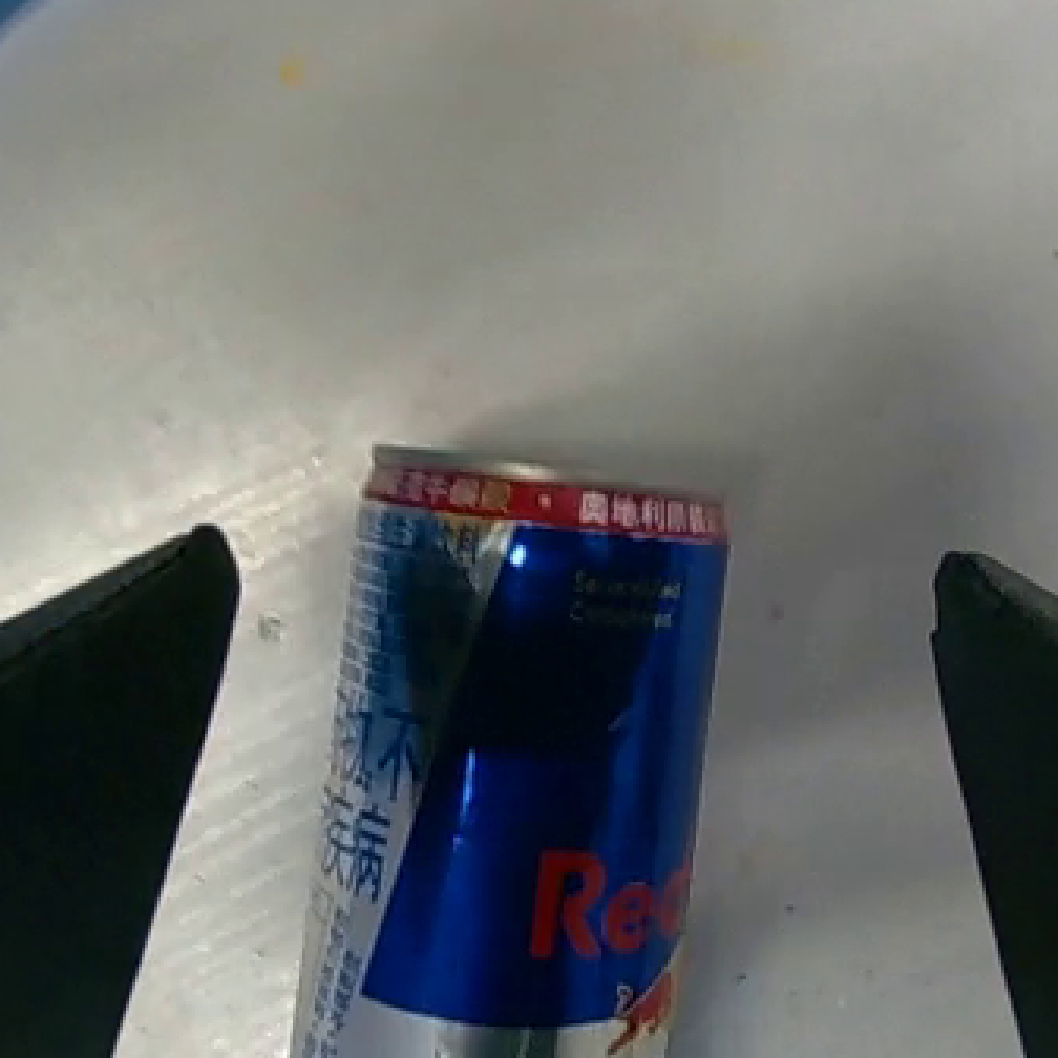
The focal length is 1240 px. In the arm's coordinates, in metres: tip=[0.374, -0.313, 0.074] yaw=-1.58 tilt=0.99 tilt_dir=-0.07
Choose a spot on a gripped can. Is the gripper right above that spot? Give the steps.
Gripped can: at (530, 615)
Going straight down, the gripper lands at: (577, 572)
Error right in the image ≈ -0.006 m
Error up in the image ≈ -0.005 m
Image right, in the arm's axes = (cos(yaw), sin(yaw)) = (cos(-1.58), sin(-1.58)) = (-0.009, -1.000)
Image up, in the arm's axes = (-sin(yaw), cos(yaw)) = (1.000, -0.009)
Move = error right × image right + error up × image up = -0.006 × (-0.009, -1.000) + (-0.005) × (1.000, -0.009) = (-0.005, 0.006) m
Target = tip + move = (0.374, -0.313) + (-0.005, 0.006) = (0.369, -0.307) m
Length of the move = √((-0.005)² + 0.006²) = 0.008 m
Lined up (within 0.02 m)? 0.008 < 0.02, so yes
